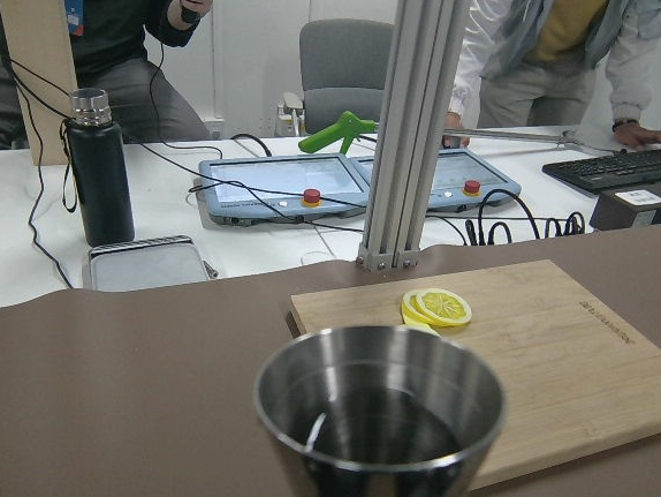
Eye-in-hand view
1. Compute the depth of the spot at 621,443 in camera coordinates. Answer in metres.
0.433 m
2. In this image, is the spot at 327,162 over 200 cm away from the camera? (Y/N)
N
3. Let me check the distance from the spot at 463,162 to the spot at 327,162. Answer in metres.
0.299 m
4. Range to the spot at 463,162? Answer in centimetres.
115.5 cm
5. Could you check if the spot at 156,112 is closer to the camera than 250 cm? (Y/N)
Y
